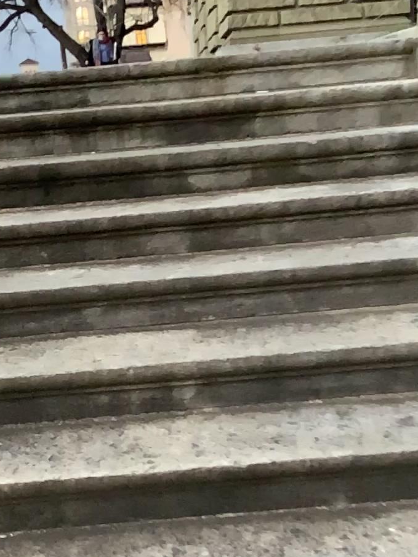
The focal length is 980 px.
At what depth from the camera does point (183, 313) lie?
2.56 metres

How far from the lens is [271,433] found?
2.15 m

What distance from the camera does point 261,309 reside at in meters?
2.55

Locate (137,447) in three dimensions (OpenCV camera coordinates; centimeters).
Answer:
(-16, 37, 213)

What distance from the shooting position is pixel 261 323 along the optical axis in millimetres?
2467

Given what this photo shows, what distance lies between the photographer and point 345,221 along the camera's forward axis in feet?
9.56

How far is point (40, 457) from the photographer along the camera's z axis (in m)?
2.11

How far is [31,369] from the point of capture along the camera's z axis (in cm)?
239

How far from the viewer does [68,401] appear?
2373 mm

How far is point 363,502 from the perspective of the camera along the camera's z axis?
2066 mm
